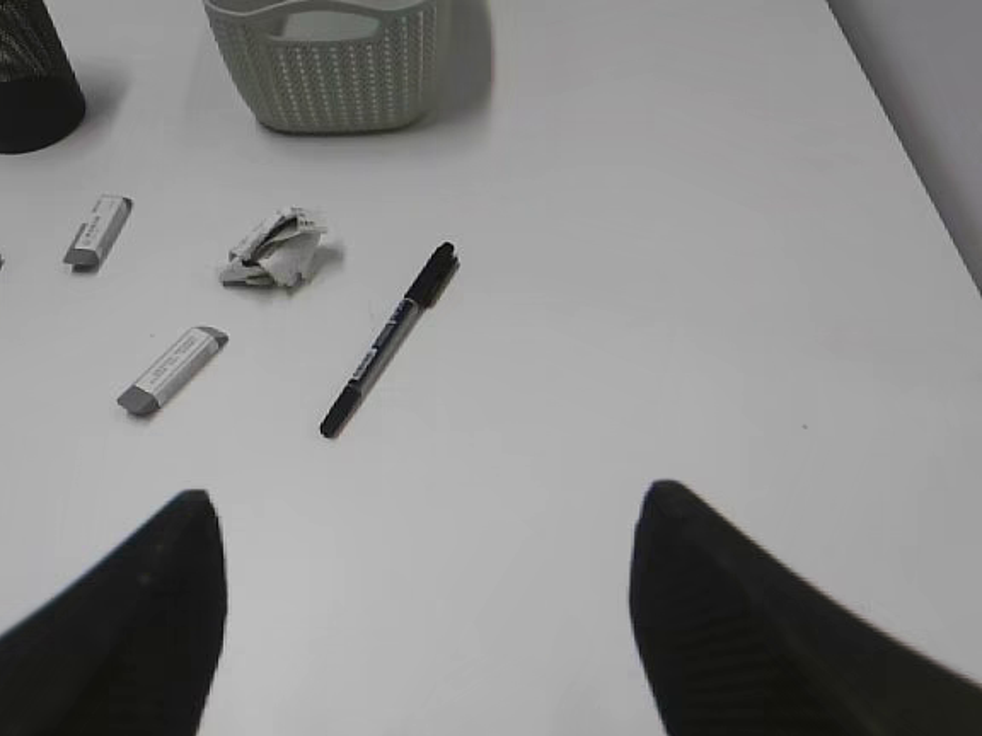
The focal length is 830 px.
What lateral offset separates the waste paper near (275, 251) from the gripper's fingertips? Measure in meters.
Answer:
Estimate: 0.078 m to the left.
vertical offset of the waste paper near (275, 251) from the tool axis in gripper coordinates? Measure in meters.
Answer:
Move 0.051 m down.
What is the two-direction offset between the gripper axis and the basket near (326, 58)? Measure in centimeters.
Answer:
It's 5.4 cm to the left and 4.0 cm up.
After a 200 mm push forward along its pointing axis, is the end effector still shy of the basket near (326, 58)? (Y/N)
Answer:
Y
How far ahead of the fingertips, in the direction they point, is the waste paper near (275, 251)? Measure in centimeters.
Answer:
34.0 cm or so.
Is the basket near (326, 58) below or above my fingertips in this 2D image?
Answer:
In the 2D image, the basket near (326, 58) is above the fingertips.
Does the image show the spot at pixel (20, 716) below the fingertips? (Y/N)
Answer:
Y.
